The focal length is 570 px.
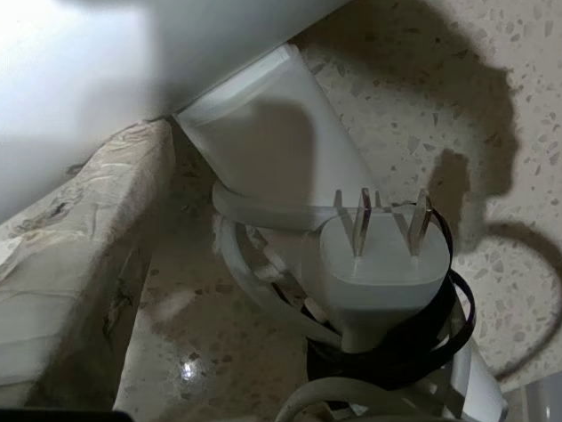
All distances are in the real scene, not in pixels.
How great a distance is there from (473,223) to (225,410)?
4.36 inches

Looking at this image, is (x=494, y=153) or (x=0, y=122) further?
(x=494, y=153)

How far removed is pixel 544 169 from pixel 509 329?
66mm

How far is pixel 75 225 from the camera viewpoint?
9.3 cm

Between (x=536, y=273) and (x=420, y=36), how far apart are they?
0.345 feet

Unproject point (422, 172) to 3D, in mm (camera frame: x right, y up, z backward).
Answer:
(50, 14, -195)

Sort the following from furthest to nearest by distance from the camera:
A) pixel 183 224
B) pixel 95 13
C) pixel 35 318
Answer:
pixel 183 224 > pixel 95 13 > pixel 35 318

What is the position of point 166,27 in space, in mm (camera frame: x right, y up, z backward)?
(-21, 33, -103)

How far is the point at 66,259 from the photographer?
0.09 metres

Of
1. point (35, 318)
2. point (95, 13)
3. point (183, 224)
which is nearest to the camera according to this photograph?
point (35, 318)

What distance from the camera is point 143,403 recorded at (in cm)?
20.0

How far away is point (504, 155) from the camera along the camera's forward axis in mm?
198

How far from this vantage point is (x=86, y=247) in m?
0.09

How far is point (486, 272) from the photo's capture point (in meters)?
0.21

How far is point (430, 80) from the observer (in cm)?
18.4

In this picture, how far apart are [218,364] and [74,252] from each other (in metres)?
0.12

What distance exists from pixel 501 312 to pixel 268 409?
0.10 m

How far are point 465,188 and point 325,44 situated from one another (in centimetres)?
7.3

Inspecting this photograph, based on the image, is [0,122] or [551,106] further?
[551,106]

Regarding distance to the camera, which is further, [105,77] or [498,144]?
[498,144]

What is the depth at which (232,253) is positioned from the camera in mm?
178

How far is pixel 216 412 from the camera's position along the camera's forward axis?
0.675ft

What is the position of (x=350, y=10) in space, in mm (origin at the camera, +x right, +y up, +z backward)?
(22, 62, -171)
